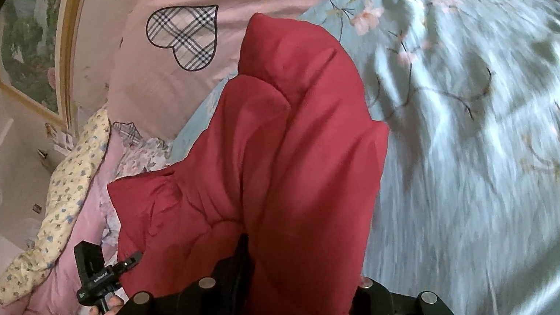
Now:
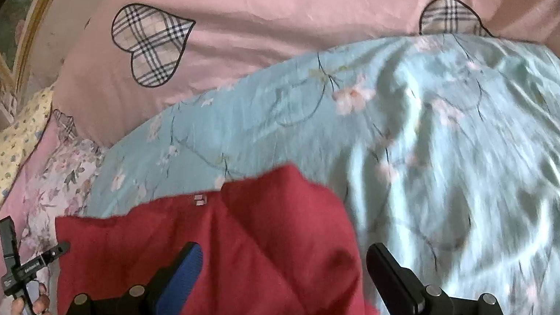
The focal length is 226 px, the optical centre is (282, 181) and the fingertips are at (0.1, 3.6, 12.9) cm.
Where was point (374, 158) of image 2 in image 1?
[395, 53]
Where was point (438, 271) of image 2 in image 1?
[474, 119]
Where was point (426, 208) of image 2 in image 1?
[448, 74]
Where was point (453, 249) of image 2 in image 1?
[481, 96]
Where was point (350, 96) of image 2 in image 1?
[364, 18]
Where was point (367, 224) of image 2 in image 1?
[401, 100]
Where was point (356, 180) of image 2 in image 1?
[384, 73]
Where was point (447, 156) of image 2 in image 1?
[455, 32]
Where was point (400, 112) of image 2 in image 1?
[405, 14]
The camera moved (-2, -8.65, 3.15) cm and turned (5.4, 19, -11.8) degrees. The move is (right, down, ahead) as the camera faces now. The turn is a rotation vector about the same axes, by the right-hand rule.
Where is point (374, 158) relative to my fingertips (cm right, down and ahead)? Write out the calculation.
Match in image 1: (395, 53)
Lens distortion: too large to triangulate
Estimated depth ≈ 24.3 cm
Right of the camera ≈ 10.6 cm
Down from the camera ≈ -2.7 cm
Offset = (right, down, depth) − fingertips = (10.6, -2.7, 24.3) − (0.1, 3.6, 12.9) = (10.5, -6.3, 11.4) cm
Between the fingers? no
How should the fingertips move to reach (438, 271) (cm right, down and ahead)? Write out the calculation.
Match in image 1: (474, 119)
Lens distortion: too large to triangulate
Estimated depth ≈ 15.0 cm
Right of the camera ≈ 13.5 cm
Down from the camera ≈ 7.8 cm
Offset = (right, down, depth) − fingertips = (13.5, 7.8, 15.0) − (0.1, 3.6, 12.9) = (13.4, 4.2, 2.1) cm
Between the fingers? no
